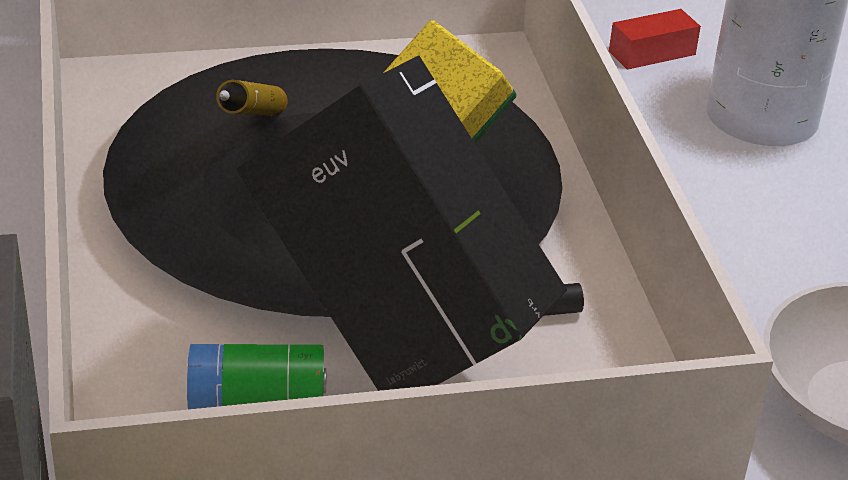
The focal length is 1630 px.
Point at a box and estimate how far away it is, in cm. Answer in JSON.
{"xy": [404, 231], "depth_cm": 70.1}
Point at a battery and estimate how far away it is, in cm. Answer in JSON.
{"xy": [253, 373], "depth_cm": 72.9}
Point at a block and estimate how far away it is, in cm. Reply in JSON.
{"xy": [654, 38], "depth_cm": 100.5}
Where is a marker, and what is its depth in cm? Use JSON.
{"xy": [251, 98], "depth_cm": 84.6}
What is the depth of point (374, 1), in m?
1.001
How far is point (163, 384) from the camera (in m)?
0.764
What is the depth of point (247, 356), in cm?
73.3
